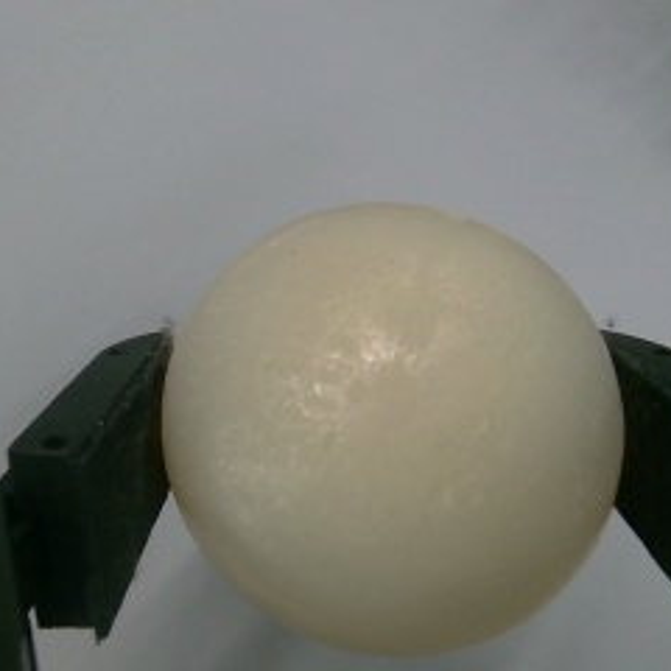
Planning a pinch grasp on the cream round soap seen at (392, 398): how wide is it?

6.0 centimeters

